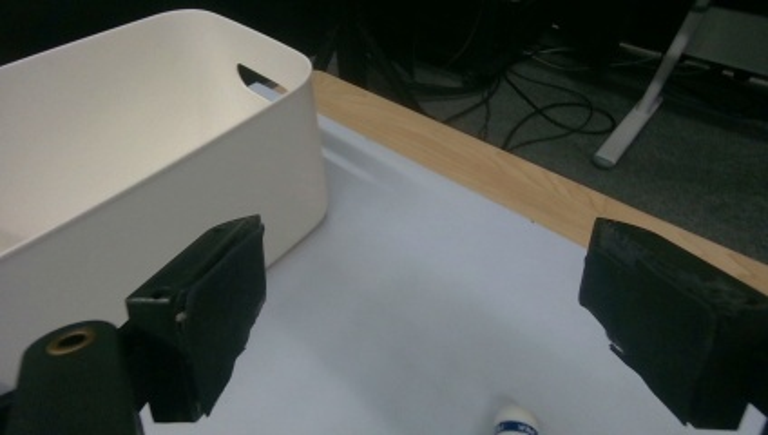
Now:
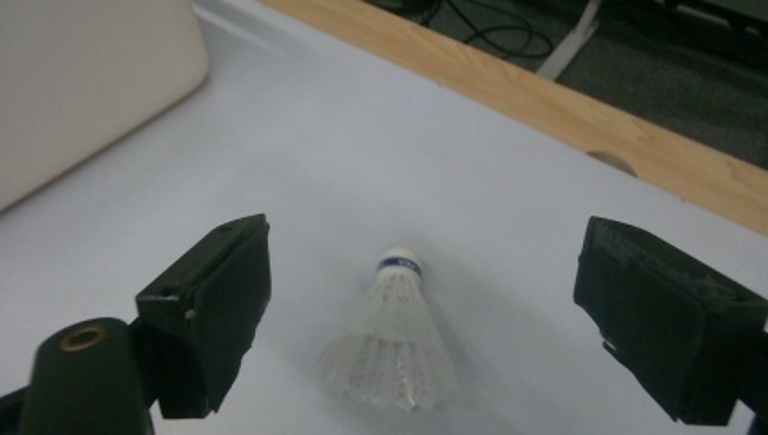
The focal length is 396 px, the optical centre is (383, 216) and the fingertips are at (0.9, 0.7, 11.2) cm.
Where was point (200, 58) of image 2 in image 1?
[322, 197]
